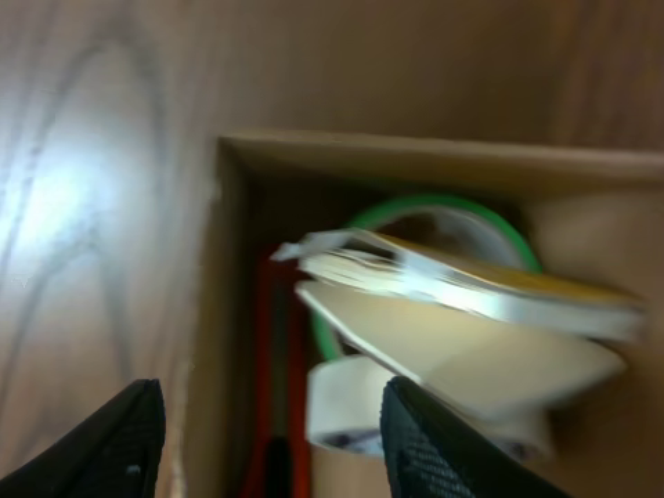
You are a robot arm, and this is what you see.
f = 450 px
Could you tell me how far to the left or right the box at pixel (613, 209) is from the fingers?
Maybe 0.117 m right.

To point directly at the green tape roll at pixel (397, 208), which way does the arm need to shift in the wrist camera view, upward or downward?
Up in the wrist-cam view.

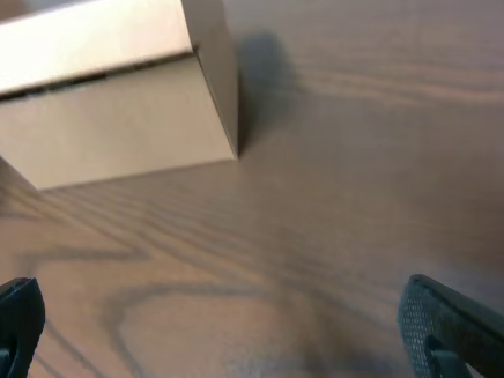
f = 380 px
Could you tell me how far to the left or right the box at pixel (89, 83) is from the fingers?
Maybe 0.087 m left.

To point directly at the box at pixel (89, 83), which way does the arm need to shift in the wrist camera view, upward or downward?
Up in the wrist-cam view.

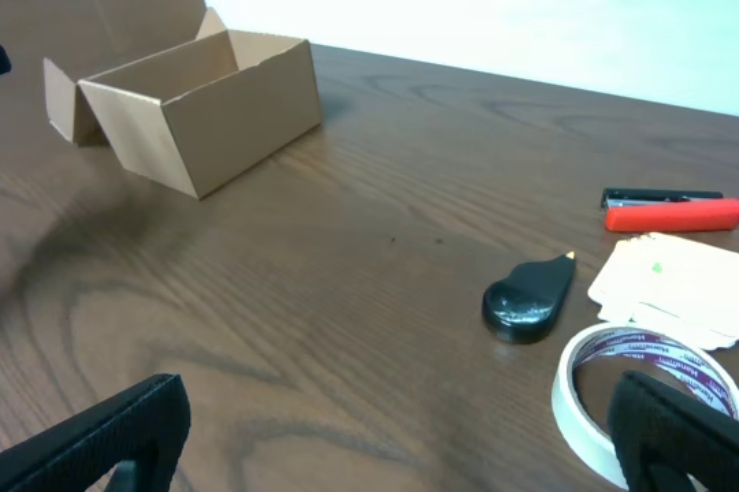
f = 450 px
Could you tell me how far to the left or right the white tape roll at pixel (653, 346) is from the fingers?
Maybe 0.151 m right.

